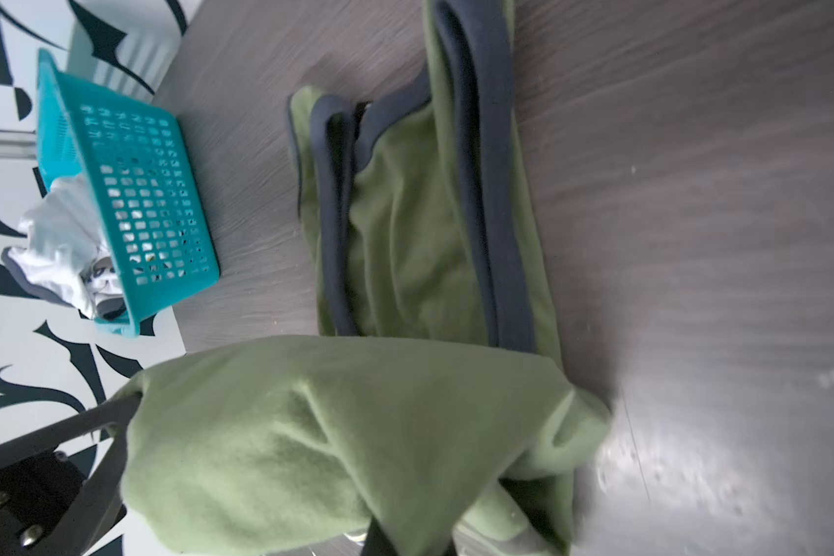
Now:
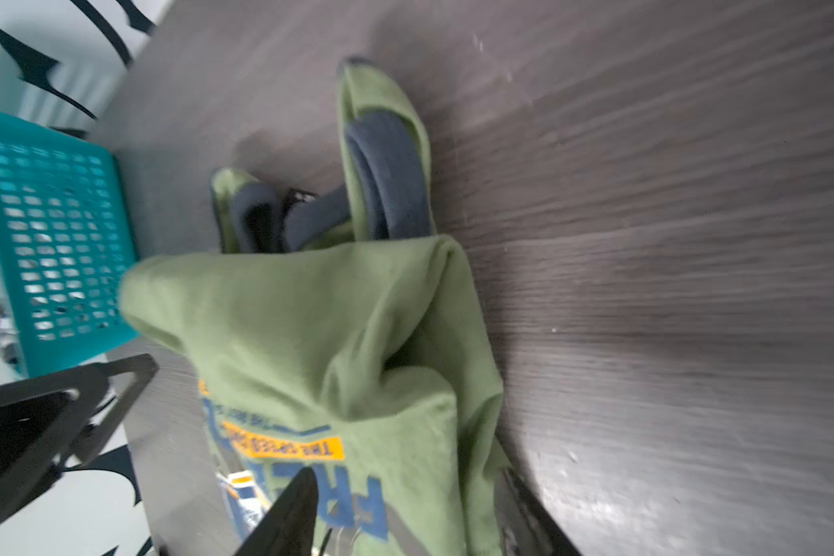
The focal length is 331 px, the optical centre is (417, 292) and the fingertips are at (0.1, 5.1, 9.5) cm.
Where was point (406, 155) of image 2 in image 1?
[492, 9]
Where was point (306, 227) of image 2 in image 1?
[389, 118]
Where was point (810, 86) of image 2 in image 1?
out of view
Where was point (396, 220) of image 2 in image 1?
[487, 82]
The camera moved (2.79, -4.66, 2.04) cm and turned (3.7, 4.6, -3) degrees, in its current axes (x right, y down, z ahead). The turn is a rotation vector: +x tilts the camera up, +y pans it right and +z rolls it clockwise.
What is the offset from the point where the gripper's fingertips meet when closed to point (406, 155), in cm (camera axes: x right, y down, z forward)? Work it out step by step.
Same point in image 1: (492, 9)
Lens distortion: small, but non-square pixels can throw off triangulation
Depth by eye ≈ 11.8 cm
Right of the camera ≈ -0.4 cm
Down from the camera ≈ -4.5 cm
From the fingertips = (right, down, depth) - fingertips = (-0.4, -4.5, 11.8) - (0.1, 5.1, 9.5) = (-0.5, -9.6, 2.3) cm
Would closing now pinch that exact spot? no
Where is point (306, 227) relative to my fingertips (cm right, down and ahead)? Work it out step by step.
Same point in image 1: (389, 118)
Lens distortion: small, but non-square pixels can throw off triangulation
Depth by eye ≈ 16.1 cm
Right of the camera ≈ -5.4 cm
Down from the camera ≈ -2.9 cm
From the fingertips = (right, down, depth) - fingertips = (-5.4, -2.9, 16.1) - (0.1, 5.1, 9.5) = (-5.5, -8.0, 6.6) cm
Would closing now pinch that exact spot? no
